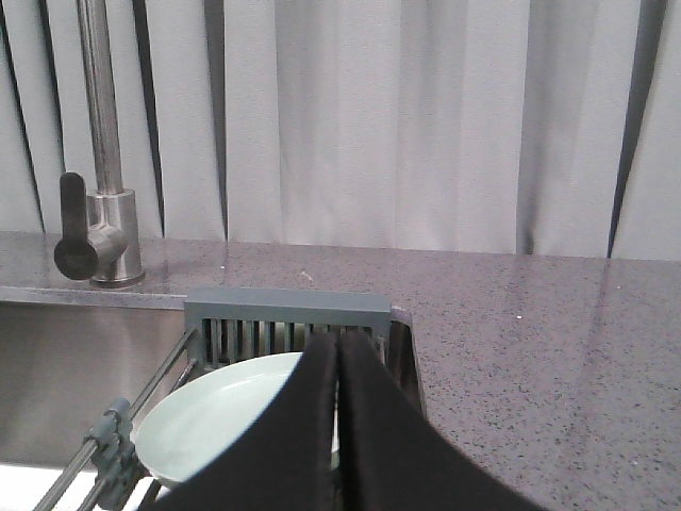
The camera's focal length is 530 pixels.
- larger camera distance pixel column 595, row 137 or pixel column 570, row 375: pixel column 595, row 137
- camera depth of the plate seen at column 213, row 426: 407 mm
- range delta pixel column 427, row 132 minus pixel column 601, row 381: 220 mm
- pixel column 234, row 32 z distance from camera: 586 mm
